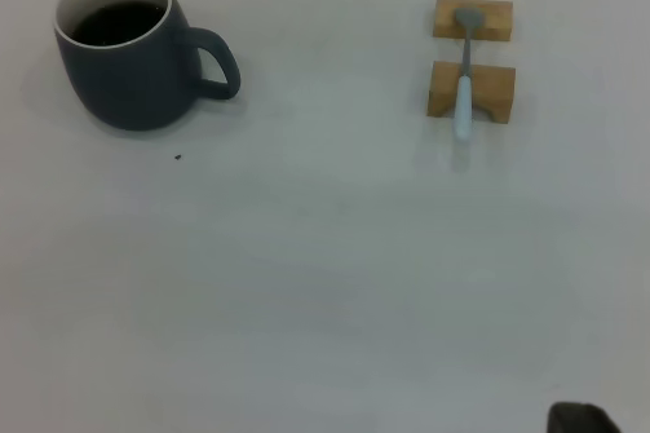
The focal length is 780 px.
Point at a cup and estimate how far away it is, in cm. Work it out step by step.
Location: (133, 74)
Edge pixels: (67, 75), (187, 24)
Apparent span = √((187 - 67)² + (75 - 24)²) = 130 px
Physical span ≈ 9.3 cm
Distance = focal length × physical span / apparent span = 780 × 9.3 / 130 = 55.8 cm
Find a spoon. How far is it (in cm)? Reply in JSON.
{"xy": [465, 79], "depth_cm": 54.8}
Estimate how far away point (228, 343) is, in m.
0.50
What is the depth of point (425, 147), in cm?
57.1
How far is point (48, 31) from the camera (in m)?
0.64
